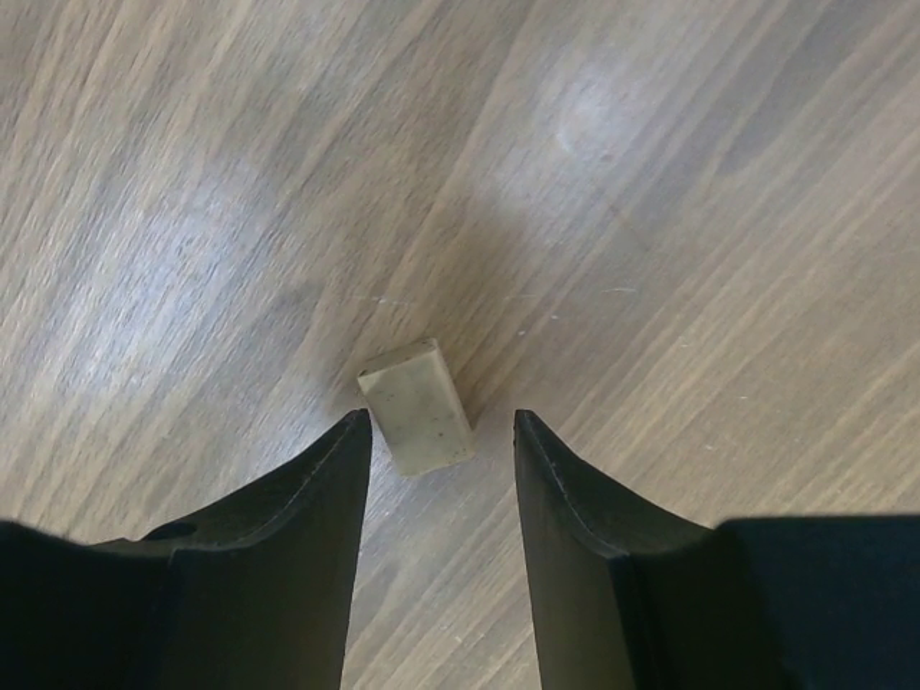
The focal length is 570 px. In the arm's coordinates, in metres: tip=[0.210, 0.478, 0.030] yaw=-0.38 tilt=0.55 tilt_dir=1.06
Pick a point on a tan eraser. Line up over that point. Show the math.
Tan eraser: at (407, 384)
Spot straight below the gripper: (440, 422)
Offset right in the image ≈ -0.008 m
Offset up in the image ≈ 0.012 m
Image right, in the arm's axes = (cos(yaw), sin(yaw)) = (cos(-0.38), sin(-0.38)) = (0.929, -0.371)
Image up, in the arm's axes = (-sin(yaw), cos(yaw)) = (0.371, 0.929)
Move = offset right * image right + offset up * image up = -0.008 * (0.929, -0.371) + 0.012 * (0.371, 0.929) = (-0.003, 0.014) m
New position = tip + move = (0.210, 0.478) + (-0.003, 0.014) = (0.207, 0.492) m
Distance to move = sqrt((-0.003)^2 + 0.014^2) = 0.014 m
Lined up already (within 0.02 m)? 0.014 < 0.02, so yes
